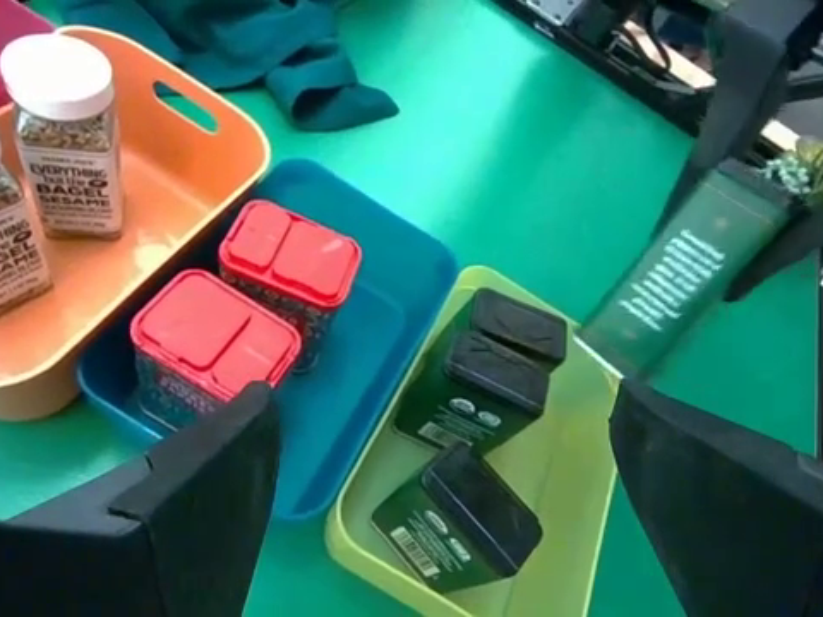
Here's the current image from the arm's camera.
1. If the robot picked up the blue tray at (x=333, y=400) and carried it over to the jar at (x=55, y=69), would it move up or down in the image?
up
2. Which direction, right or left, gets the dark green cloth at (x=242, y=43) over to the jar?
left
3. Direction in the image for moving the dark green cloth at (x=242, y=43) to the blue tray at (x=333, y=400)? Answer up or down.
down
4. Reply with right or left: which side of the blue tray at (x=333, y=400) is the jar on in the image?
left
5. to bring the dark green cloth at (x=242, y=43) to the jar, closer to camera or farther from camera?
closer
